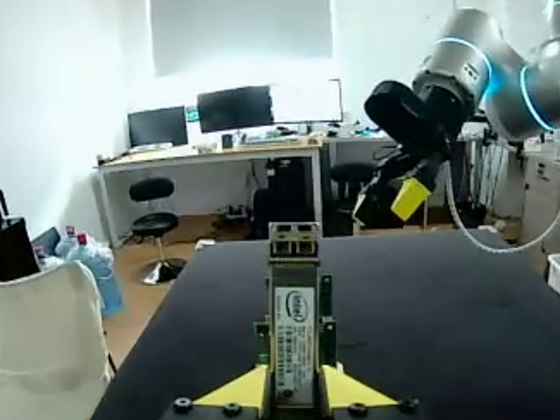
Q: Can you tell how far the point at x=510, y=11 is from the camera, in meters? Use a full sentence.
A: In this image, the depth of the point at x=510, y=11 is roughly 2.336 meters.
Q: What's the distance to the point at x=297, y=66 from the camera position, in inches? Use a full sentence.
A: The point at x=297, y=66 lies at roughly 114.5 inches from the camera.
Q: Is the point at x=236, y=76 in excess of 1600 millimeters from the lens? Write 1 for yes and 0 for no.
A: 1
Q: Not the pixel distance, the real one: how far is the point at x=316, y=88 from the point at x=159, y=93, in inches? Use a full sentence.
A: The straight-line distance between the point at x=316, y=88 and the point at x=159, y=93 is 57.4 inches.
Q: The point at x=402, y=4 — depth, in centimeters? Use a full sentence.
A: The camera sees the point at x=402, y=4 at a depth of 260.9 centimeters.
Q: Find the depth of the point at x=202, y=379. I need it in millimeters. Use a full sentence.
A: In this image, the depth of the point at x=202, y=379 is roughly 411 millimeters.
